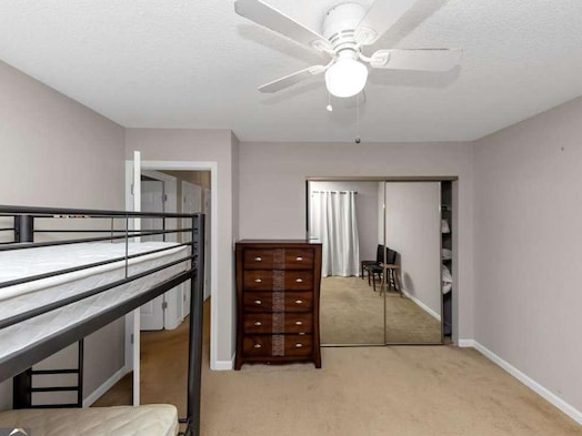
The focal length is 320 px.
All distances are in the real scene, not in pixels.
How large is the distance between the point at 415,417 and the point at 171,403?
188cm

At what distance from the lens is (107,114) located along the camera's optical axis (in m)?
2.78

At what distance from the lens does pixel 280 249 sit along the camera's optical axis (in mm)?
3115

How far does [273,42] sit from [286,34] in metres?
0.50

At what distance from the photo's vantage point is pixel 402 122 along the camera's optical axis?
279cm

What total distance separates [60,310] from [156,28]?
1.22 m

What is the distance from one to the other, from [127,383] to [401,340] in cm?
275

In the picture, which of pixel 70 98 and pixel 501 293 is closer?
pixel 70 98

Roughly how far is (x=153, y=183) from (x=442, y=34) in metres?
3.56

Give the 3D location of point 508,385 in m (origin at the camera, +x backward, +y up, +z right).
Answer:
(-2.61, -1.44, 1.87)

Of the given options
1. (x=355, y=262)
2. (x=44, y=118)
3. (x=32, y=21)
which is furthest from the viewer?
(x=355, y=262)

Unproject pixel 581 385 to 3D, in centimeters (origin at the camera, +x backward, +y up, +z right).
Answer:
(-210, -118, 205)

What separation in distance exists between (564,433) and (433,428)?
0.87 m

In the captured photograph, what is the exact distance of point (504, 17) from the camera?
4.21 feet

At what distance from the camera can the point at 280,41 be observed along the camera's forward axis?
5.03 ft

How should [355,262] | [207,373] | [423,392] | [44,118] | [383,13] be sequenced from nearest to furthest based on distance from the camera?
[383,13], [44,118], [423,392], [207,373], [355,262]

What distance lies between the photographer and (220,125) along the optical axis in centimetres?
300

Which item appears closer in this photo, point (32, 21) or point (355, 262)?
point (32, 21)

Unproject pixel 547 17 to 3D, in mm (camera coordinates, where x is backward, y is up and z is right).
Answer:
(-1272, 864, 1100)

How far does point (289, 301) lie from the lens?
3.13 meters

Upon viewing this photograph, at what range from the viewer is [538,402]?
2364 mm

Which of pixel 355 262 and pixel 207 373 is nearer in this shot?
pixel 207 373

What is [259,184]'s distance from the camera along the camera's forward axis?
3595mm
